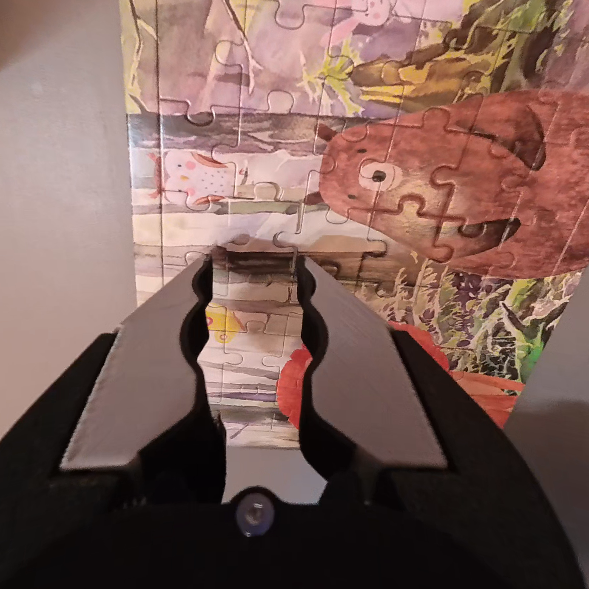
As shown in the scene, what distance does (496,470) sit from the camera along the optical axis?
0.07 metres

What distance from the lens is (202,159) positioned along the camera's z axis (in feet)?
0.46

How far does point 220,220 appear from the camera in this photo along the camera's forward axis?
151 mm

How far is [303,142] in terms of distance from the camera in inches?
5.57

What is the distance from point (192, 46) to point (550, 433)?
28.6 cm

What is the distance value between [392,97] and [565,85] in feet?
0.22

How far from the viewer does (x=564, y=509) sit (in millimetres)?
268

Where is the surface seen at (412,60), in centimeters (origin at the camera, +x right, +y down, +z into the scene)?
(4.3, -8.8, 13.4)

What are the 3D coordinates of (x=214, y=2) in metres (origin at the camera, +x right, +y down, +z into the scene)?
(-0.029, -0.103, 0.118)

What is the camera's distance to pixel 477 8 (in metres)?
0.13

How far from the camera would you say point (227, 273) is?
0.16 metres

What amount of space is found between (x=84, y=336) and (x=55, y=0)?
140 mm

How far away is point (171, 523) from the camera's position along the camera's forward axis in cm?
4.9

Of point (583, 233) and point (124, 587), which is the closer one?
point (124, 587)

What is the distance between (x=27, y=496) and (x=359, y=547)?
0.05 m

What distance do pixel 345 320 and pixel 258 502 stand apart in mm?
55

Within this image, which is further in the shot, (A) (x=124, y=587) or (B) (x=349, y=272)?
(B) (x=349, y=272)

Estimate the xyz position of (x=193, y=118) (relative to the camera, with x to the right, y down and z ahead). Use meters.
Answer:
(-0.041, -0.070, 0.132)

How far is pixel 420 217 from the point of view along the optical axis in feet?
0.53

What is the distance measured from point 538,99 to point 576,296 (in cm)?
10.0
